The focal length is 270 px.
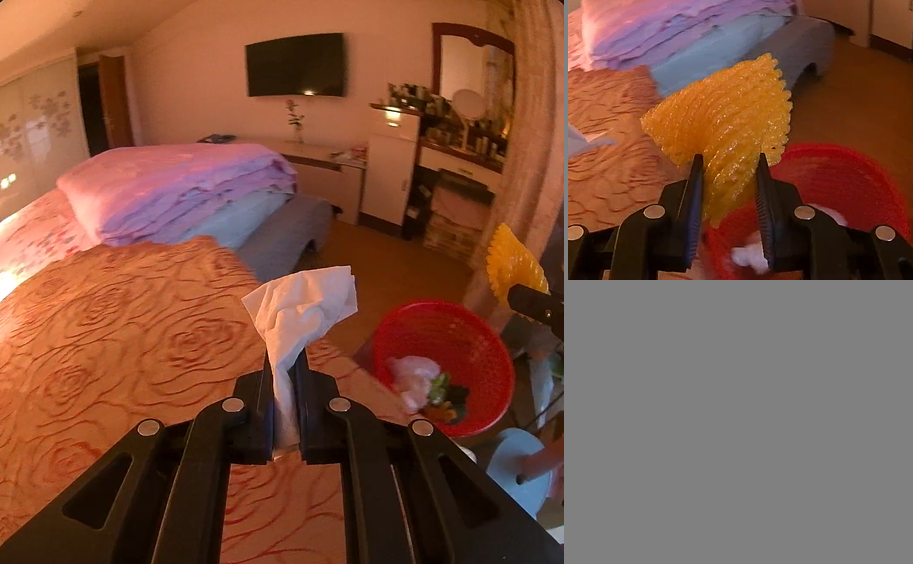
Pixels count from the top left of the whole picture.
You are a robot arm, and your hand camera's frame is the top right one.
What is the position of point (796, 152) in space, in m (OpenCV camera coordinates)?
(0.068, 0.016, 0.316)

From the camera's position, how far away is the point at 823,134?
1043mm

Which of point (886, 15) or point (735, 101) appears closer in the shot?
point (735, 101)

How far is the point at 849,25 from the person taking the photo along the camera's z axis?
1418 mm

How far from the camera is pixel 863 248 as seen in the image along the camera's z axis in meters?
0.07

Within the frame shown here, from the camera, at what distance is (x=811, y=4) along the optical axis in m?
1.55

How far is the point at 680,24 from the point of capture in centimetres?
84.4

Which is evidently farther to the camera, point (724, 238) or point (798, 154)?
point (798, 154)

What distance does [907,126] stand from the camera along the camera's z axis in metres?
0.96

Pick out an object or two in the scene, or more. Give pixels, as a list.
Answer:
- yellow foam fruit net (728, 112)
- red mesh trash basket (853, 173)

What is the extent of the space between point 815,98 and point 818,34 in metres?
0.30

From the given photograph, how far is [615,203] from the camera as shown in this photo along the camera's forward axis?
244mm

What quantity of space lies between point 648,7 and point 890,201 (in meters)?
0.91

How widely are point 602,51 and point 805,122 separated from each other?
83.5 cm

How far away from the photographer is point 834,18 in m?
1.47

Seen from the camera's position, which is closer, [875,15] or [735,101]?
[735,101]

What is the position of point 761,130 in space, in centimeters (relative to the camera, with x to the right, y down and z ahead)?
(0.9, -0.4, 11.6)

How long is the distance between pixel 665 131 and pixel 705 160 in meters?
0.03
